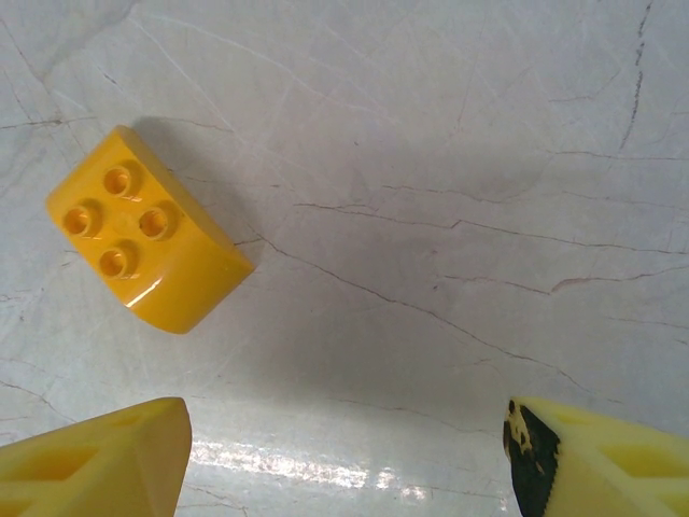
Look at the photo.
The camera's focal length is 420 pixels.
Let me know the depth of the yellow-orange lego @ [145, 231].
11.6 centimeters.

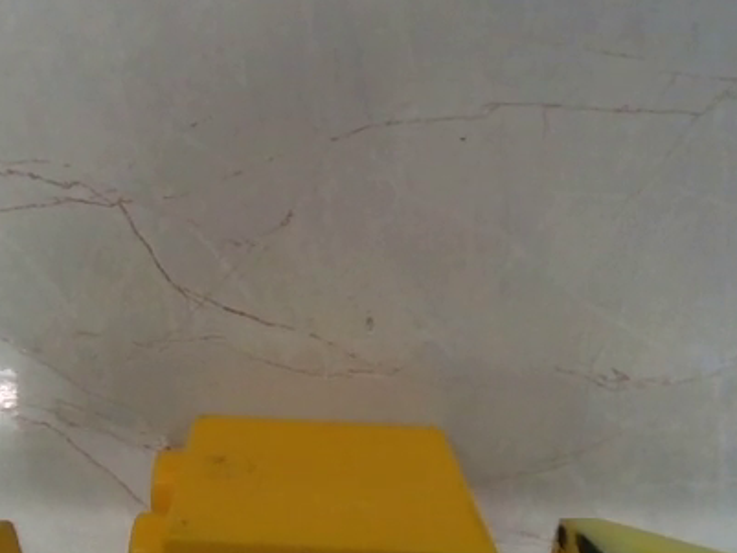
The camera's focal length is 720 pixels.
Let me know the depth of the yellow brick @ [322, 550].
8.1 centimeters.

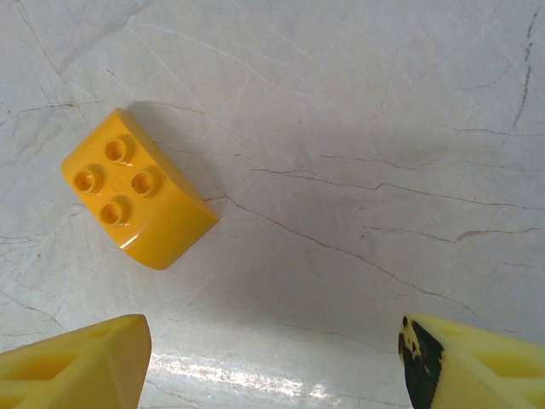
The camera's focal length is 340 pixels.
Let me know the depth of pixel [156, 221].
12.1 centimeters.

